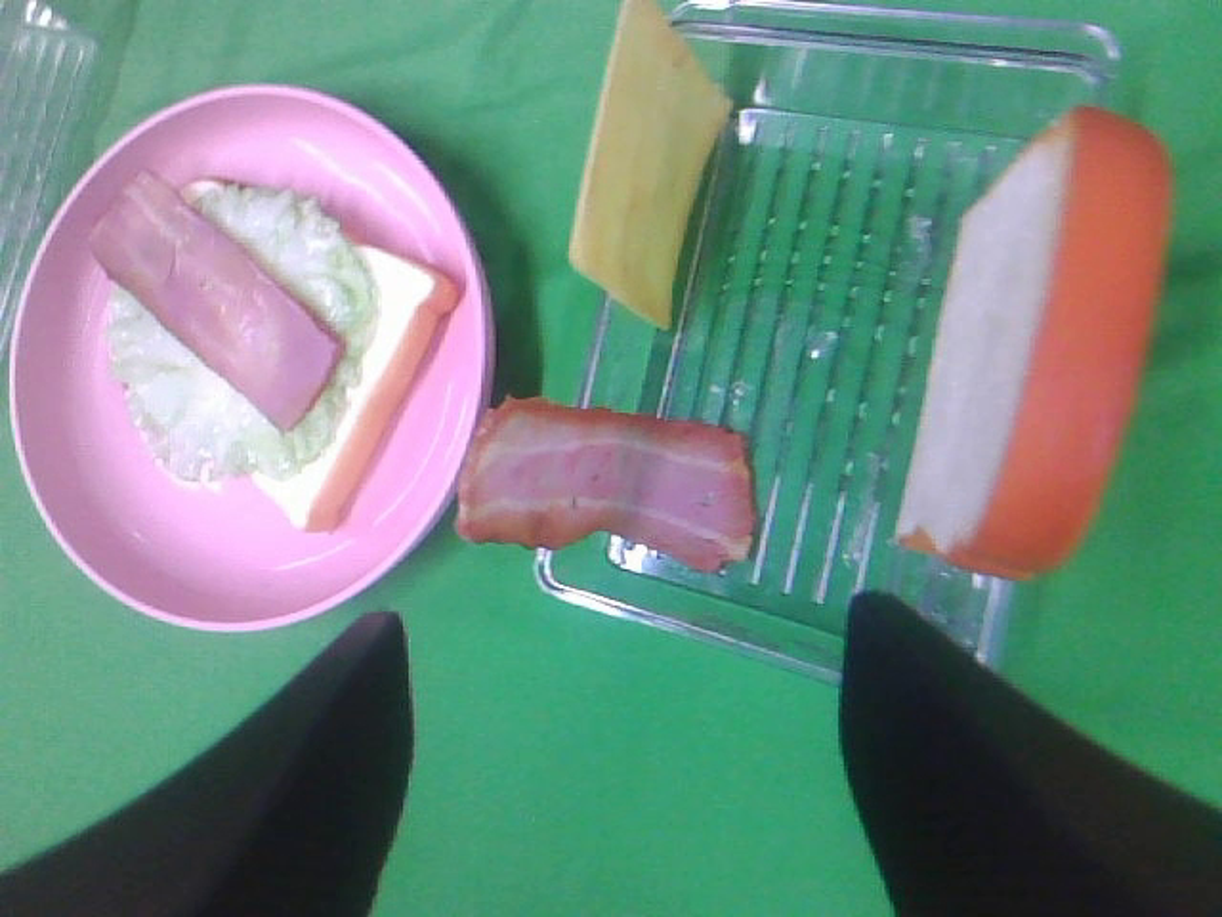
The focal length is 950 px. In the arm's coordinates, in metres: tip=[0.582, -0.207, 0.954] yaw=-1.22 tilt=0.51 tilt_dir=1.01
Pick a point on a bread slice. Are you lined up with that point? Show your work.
Bread slice: pixel (1045, 319)
Where the gripper would land: (798, 534)
Error right in the picture ≈ 0.060 m
Error up in the picture ≈ 0.053 m
Picture right, in the arm's axes = (cos(yaw), sin(yaw)) = (cos(-1.22), sin(-1.22)) = (0.344, -0.939)
Picture up, in the arm's axes = (-sin(yaw), cos(yaw)) = (0.939, 0.344)
Move = error right × picture right + error up × picture up = 0.060 × (0.344, -0.939) + 0.053 × (0.939, 0.344) = (0.070, -0.038) m
New position = tip + move = (0.582, -0.207) + (0.070, -0.038) = (0.652, -0.245) m
Distance to move = √(0.070² + (-0.038)²) = 0.080 m
Lined up (within 0.02 m)? 0.080 ≥ 0.02, so no
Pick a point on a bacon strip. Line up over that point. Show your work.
Bacon strip: pixel (554, 476)
Where the gripper would land: (798, 534)
Error right in the picture ≈ -0.066 m
Error up in the picture ≈ 0.020 m
Picture right, in the arm's axes = (cos(yaw), sin(yaw)) = (cos(-1.22), sin(-1.22)) = (0.344, -0.939)
Picture up, in the arm's axes = (-sin(yaw), cos(yaw)) = (0.939, 0.344)
Move = error right × picture right + error up × picture up = -0.066 × (0.344, -0.939) + 0.020 × (0.939, 0.344) = (-0.004, 0.069) m
New position = tip + move = (0.582, -0.207) + (-0.004, 0.069) = (0.578, -0.138) m
Distance to move = √((-0.004)² + 0.069²) = 0.069 m
Already lined up (within 0.02 m)? 0.069 ≥ 0.02, so no
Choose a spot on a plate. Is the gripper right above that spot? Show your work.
Plate: pixel (210, 558)
Where the gripper would land: (798, 534)
Error right in the picture ≈ -0.227 m
Error up in the picture ≈ -0.016 m
Picture right, in the arm's axes = (cos(yaw), sin(yaw)) = (cos(-1.22), sin(-1.22)) = (0.344, -0.939)
Picture up, in the arm's axes = (-sin(yaw), cos(yaw)) = (0.939, 0.344)
Move = error right × picture right + error up × picture up = -0.227 × (0.344, -0.939) + (-0.016) × (0.939, 0.344) = (-0.093, 0.208) m
New position = tip + move = (0.582, -0.207) + (-0.093, 0.208) = (0.489, 0.001) m
Distance to move = √((-0.093)² + 0.208²) = 0.228 m
Lined up (within 0.02 m)? 0.228 ≥ 0.02, so no
